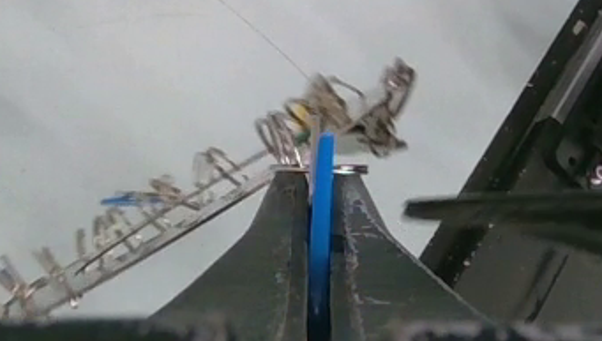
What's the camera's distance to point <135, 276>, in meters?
0.424 m.
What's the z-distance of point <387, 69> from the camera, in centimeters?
50.3 cm.
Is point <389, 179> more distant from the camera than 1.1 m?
No.
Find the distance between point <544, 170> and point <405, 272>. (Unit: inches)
18.1 in.
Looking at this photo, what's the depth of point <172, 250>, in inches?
17.1 in.
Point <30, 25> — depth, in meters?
0.426 m.
